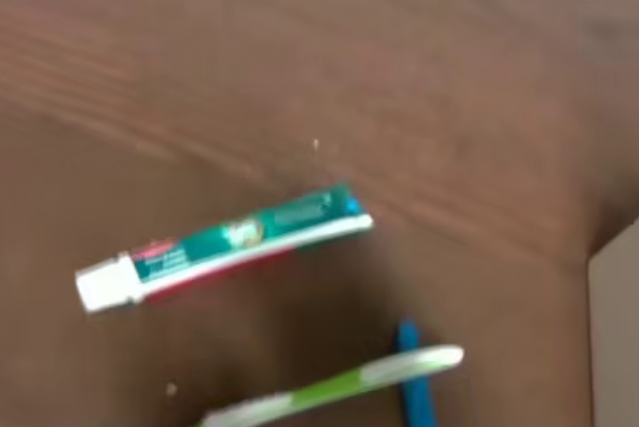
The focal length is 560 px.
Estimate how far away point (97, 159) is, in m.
0.292
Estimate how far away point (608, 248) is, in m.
0.313
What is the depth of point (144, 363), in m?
0.247
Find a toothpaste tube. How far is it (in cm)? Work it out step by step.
Position in the image: (325, 215)
Endpoints: (80, 293), (360, 204)
Apparent size = sqrt((360 - 80)^2 + (293 - 204)^2) = 294 px
Real size: about 14.4 cm
Distance = focal length * real size / apparent size = 560 * 14.4 / 294 = 27.4 cm
